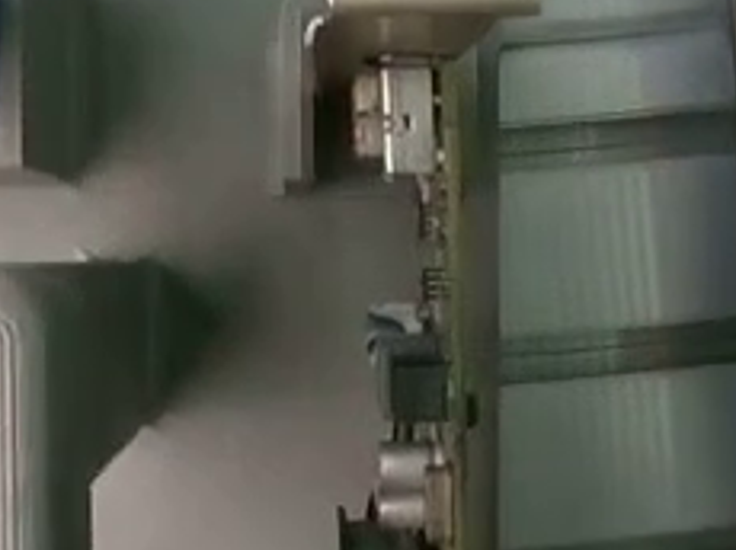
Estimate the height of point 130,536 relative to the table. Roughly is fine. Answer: 0 cm
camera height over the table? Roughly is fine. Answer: 23 cm
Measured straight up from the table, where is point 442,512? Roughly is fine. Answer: 8 cm
